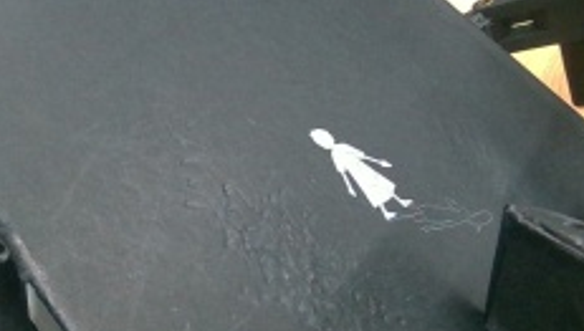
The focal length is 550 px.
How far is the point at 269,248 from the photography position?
9.5cm

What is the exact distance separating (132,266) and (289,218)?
3.0 centimetres

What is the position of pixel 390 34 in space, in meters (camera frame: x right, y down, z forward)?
(0.025, -0.034, 0.152)

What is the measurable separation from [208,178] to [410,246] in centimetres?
3.9

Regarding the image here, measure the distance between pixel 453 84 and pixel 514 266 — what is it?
67 mm

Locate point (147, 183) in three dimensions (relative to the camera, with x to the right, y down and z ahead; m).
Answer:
(-0.025, 0.003, 0.093)

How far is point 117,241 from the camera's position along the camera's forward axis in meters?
0.09

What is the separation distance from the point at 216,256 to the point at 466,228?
0.05 metres

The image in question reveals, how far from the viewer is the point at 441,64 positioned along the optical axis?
15.0 centimetres

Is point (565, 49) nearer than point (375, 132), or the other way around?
point (375, 132)

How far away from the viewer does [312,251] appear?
3.83 inches

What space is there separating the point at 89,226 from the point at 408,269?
2.23 inches

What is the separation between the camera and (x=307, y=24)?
0.14 metres

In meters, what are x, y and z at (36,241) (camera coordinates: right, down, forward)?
(-0.040, 0.012, 0.080)

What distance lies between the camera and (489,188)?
123 mm

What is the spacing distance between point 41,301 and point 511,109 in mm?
120

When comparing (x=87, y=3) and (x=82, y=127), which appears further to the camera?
(x=87, y=3)

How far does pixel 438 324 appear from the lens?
0.10 m

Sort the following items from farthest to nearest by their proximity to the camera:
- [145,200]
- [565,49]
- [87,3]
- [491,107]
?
1. [565,49]
2. [491,107]
3. [87,3]
4. [145,200]

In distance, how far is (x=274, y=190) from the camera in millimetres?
102

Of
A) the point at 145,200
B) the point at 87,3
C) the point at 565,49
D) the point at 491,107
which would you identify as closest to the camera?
the point at 145,200

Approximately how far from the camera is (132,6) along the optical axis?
0.12 meters

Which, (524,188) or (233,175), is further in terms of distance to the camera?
(524,188)
